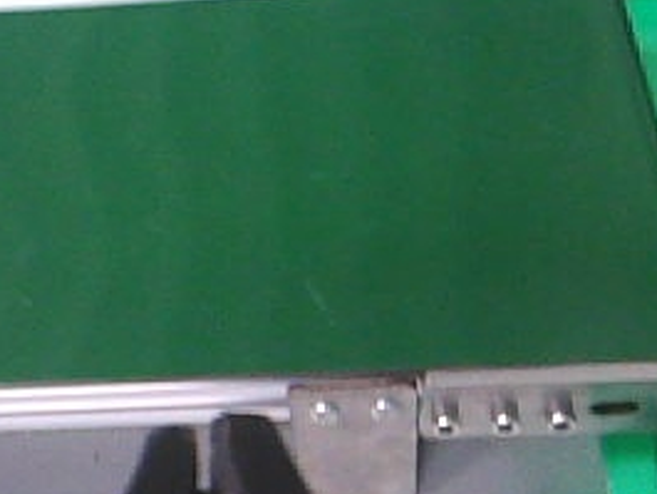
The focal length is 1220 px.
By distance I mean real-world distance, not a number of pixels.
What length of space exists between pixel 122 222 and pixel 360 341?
0.256 ft

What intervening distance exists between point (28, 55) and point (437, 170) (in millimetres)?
137

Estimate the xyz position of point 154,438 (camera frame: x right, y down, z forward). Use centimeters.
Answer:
(-1.5, 1.7, 10.6)

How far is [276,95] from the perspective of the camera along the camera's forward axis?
373 millimetres

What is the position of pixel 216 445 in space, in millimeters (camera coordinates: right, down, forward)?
(-10, 18, 110)

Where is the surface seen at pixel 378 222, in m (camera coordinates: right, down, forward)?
(0.014, -0.007, 0.344)

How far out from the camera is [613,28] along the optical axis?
1.270 ft

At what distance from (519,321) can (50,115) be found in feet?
0.51

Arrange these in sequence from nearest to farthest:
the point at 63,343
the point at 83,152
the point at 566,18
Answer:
the point at 63,343
the point at 83,152
the point at 566,18

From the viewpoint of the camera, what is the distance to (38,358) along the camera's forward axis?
12.57 inches

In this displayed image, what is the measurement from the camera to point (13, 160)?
360 mm

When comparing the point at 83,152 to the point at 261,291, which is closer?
the point at 261,291

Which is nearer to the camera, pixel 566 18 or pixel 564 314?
pixel 564 314

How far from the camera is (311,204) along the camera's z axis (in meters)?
0.35

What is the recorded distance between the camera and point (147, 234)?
0.34m

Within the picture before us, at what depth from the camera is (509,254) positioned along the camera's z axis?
33.6 cm

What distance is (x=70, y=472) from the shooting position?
0.35 metres

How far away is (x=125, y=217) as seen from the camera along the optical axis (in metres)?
0.35

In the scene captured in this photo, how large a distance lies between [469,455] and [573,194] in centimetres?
8.6

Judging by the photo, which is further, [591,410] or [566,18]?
[566,18]

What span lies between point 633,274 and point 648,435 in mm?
46

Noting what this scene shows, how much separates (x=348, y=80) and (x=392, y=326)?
0.09 m

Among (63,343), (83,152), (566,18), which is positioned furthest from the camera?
(566,18)
